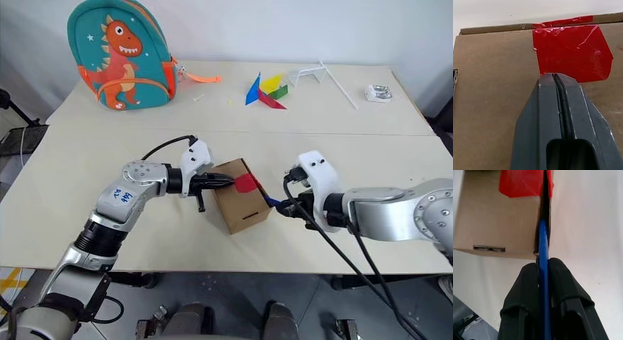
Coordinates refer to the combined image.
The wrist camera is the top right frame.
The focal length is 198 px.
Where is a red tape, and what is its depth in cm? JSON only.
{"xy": [572, 52], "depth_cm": 11.3}
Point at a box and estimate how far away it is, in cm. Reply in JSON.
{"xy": [495, 93], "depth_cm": 10.3}
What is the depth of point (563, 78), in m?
0.091
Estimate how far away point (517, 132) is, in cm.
6.3
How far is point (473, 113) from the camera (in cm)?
9.7
